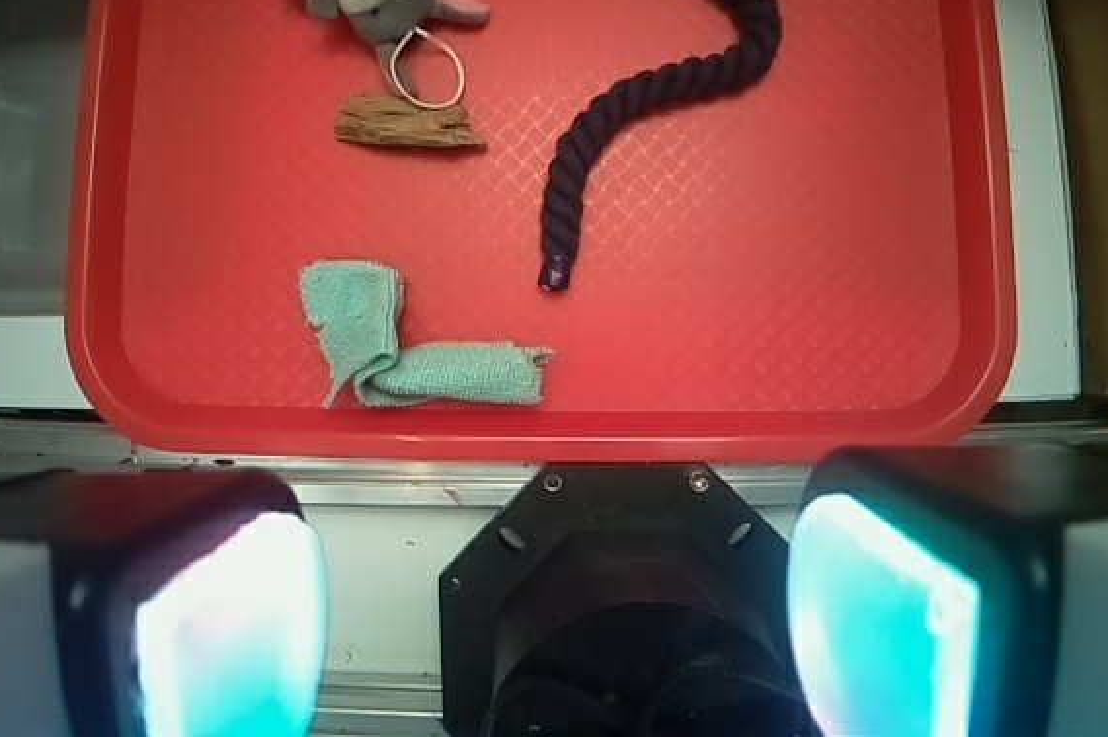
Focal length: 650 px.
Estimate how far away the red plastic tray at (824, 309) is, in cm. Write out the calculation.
Actual size ~ 42.3 cm
Edge pixels: (80, 134), (1000, 130)
Size in pixels = sqrt((1000 - 80)**2 + (134 - 130)**2) = 920 px
Depth = focal length * actual size / size in pixels = 650 * 42.3 / 920 = 29.9 cm
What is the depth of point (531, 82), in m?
0.295
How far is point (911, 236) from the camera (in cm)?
28.7
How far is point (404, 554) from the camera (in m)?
0.286
